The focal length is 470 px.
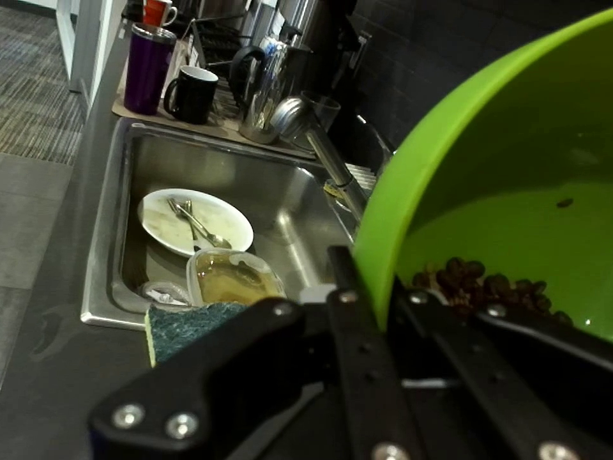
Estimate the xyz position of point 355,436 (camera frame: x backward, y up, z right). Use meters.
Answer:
(-0.072, -0.032, 0.007)

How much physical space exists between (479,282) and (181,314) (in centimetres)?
31.9

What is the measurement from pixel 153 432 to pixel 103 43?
8.606ft

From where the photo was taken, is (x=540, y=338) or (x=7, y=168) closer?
(x=540, y=338)

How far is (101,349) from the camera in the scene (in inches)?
16.41

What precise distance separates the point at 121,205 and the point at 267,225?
408 mm

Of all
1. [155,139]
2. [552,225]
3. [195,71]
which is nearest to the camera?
[552,225]

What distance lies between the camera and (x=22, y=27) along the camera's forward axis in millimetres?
4141

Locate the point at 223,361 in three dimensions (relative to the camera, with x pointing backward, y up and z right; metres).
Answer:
(-0.098, -0.028, -0.018)

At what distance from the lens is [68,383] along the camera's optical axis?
37.6 centimetres

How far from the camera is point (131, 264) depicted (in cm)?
70.4

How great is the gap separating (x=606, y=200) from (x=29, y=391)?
406mm

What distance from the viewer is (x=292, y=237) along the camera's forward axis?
38.62 inches

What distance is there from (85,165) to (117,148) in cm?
9.1

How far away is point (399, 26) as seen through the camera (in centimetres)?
111.4

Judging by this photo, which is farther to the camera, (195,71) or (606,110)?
(195,71)

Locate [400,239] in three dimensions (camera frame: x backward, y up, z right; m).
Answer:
(-0.131, -0.003, 0.026)

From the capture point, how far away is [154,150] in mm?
906

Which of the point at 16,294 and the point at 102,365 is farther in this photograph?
the point at 16,294

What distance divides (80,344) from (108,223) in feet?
0.655

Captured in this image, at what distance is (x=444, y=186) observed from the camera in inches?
7.94

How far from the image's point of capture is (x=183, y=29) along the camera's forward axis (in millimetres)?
1528

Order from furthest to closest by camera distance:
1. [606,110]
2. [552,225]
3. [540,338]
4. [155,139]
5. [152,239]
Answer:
1. [155,139]
2. [152,239]
3. [552,225]
4. [606,110]
5. [540,338]
